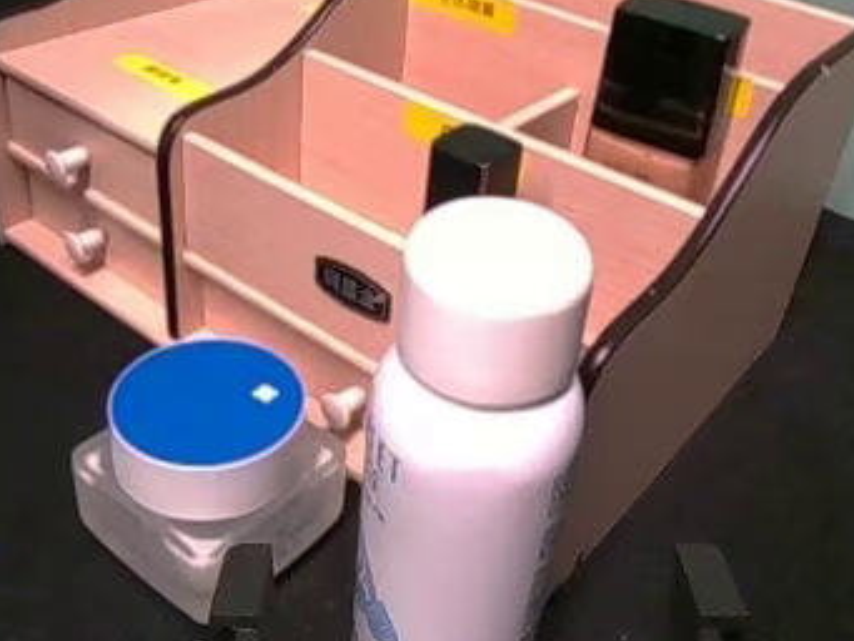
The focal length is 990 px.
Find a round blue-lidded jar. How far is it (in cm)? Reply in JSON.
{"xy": [201, 411], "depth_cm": 26.8}
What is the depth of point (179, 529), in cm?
26.0
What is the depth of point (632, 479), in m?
0.31
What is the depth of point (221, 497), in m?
0.26
